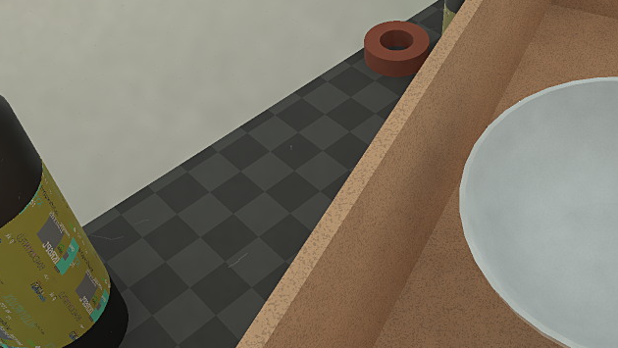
* **measured depth of the spot at pixel (x=129, y=104):** 0.87 metres
* **the spot at pixel (x=55, y=51) distance from viewpoint:** 0.76 metres
* **viewer distance to the spot at pixel (x=609, y=317):** 0.34 metres
